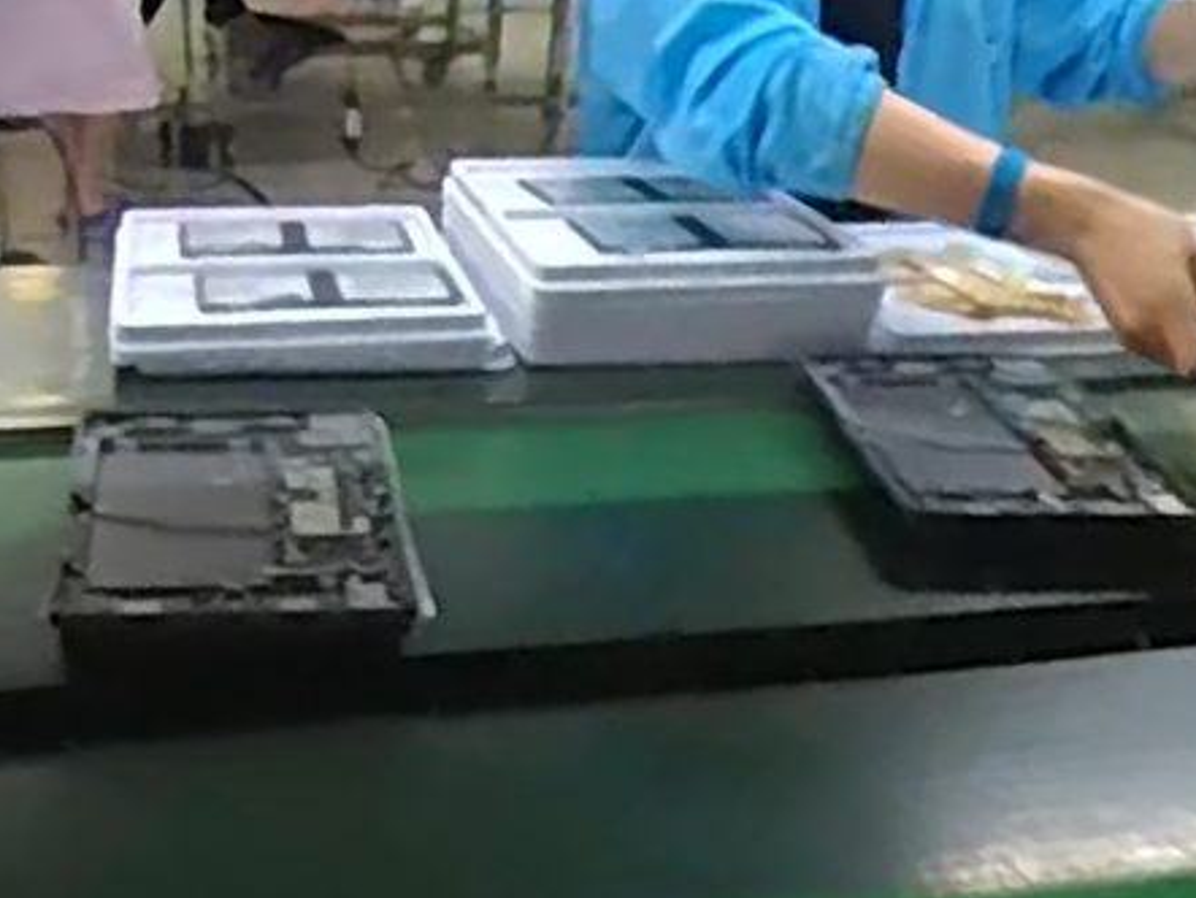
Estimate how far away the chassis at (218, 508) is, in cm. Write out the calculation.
Endpoints: (50, 597), (433, 600)
Real span ~ 19.3 cm
Apparent span = sqrt((433 - 50)**2 + (600 - 597)**2) = 383 px
Focal length ~ 1820 px
Depth = focal length * real span / apparent span = 1820 * 19.3 / 383 = 91.7 cm
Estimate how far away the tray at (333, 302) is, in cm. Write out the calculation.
Endpoints: (108, 323), (497, 323)
Real span ~ 27.3 cm
Apparent span = 497 - 108 = 389 px
Depth = focal length * real span / apparent span = 1820 * 27.3 / 389 = 127.7 cm
